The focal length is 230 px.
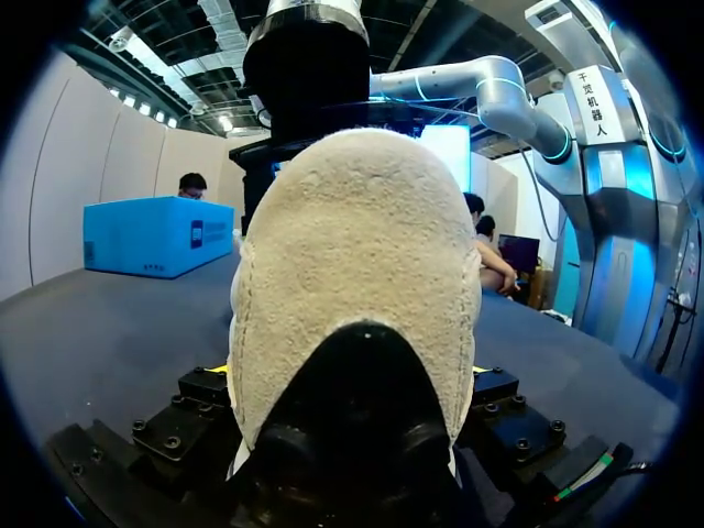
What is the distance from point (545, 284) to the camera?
6.747 feet

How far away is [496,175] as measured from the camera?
2.271 m

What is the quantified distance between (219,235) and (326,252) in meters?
0.584

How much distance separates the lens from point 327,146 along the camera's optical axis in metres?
0.068

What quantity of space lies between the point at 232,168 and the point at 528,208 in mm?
3757

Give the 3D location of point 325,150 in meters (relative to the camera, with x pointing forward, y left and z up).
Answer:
(0.068, 0.008, 0.038)

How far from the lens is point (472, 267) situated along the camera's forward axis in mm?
69

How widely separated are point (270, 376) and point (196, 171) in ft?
9.175

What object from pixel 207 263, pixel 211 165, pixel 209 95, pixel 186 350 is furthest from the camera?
pixel 209 95

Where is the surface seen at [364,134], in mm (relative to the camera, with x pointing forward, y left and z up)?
(69, -5, 45)

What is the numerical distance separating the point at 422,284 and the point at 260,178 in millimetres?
130

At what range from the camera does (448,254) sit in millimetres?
67

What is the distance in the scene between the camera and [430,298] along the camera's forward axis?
6.3cm

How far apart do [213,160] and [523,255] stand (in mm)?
3575

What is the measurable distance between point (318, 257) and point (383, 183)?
3.0 centimetres

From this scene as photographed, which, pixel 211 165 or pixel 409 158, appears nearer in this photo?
pixel 409 158

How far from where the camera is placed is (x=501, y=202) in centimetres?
235.5

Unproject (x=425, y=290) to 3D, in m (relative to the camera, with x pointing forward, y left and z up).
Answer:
(0.063, -0.021, -0.006)

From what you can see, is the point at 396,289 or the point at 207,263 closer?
the point at 396,289

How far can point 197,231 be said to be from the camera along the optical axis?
39.9 centimetres

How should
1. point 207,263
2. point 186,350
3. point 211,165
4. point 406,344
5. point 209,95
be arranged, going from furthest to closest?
point 209,95 → point 211,165 → point 207,263 → point 186,350 → point 406,344

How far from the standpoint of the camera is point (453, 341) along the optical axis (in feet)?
0.204

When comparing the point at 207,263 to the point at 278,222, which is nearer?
the point at 278,222
